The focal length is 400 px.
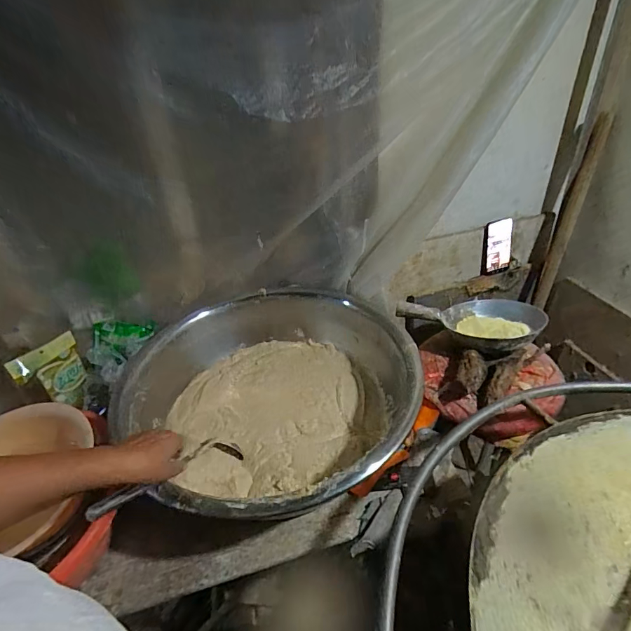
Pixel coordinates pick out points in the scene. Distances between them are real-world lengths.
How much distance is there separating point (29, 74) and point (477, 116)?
35.00 inches

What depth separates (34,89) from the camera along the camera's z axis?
723mm

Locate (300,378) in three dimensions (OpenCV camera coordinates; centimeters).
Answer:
(-3.6, 15.1, 96.2)

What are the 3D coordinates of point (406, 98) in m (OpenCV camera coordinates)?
(0.188, -0.450, 0.831)

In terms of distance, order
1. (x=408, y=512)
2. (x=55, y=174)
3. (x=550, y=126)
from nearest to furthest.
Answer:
1. (x=408, y=512)
2. (x=55, y=174)
3. (x=550, y=126)

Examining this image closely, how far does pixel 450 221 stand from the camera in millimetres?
1086

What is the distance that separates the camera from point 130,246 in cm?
94.4

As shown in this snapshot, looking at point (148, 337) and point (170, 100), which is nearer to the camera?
point (170, 100)

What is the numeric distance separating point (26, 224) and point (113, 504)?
2.244ft

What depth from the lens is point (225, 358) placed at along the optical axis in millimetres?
1034

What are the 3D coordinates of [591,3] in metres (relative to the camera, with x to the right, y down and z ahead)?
(0.584, -0.661, 0.847)

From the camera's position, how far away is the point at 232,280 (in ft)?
3.339

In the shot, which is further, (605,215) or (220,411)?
(605,215)

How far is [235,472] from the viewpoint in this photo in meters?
0.787

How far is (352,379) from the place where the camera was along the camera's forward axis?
3.141ft

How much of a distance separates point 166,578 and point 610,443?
2.378ft

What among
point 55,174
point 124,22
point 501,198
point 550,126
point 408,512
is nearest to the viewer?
point 408,512

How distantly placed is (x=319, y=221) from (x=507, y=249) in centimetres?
55.5

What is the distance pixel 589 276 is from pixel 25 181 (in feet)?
4.581

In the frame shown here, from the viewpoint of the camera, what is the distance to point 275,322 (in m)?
1.064

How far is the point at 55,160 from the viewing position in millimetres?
810

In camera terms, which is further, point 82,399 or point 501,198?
point 501,198

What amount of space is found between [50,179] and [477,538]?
39.20 inches
